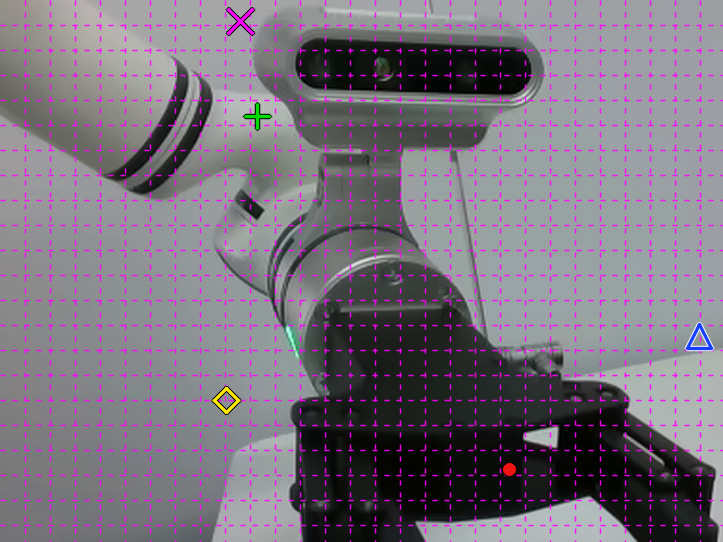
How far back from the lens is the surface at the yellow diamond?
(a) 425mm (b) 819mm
b
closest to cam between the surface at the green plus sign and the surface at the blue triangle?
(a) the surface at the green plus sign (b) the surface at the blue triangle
a
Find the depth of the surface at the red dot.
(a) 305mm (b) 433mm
a
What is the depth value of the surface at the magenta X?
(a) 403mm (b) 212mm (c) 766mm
c
